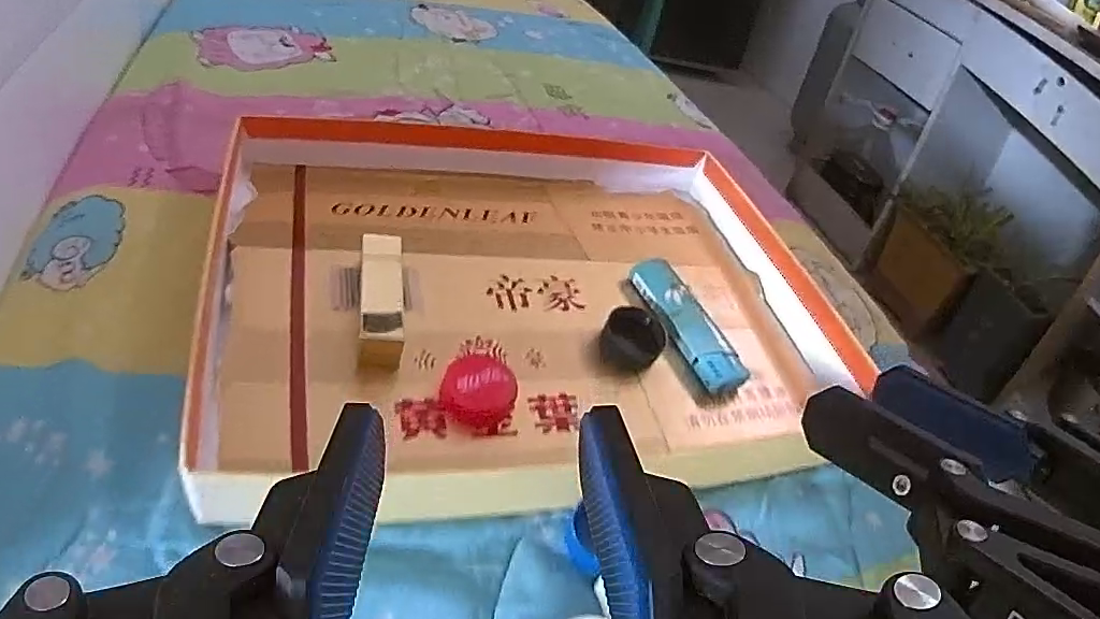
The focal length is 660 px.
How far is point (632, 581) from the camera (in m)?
0.077
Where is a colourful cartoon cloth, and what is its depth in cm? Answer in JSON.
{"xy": [306, 51], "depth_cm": 51.5}
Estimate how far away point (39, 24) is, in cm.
28.1
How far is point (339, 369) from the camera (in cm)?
25.8
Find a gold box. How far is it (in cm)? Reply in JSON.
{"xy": [381, 304], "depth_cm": 26.6}
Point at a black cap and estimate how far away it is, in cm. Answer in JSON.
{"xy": [632, 339], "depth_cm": 29.8}
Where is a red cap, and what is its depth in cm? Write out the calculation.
Location: (480, 388)
Edge pixels: (467, 434), (487, 352)
Size in the image = √((487 − 467)² + (434 − 352)²) = 84 px
Physical size ≈ 3.3 cm
Depth = focal length × physical size / size in the image = 660 × 3.3 / 84 = 25.9 cm
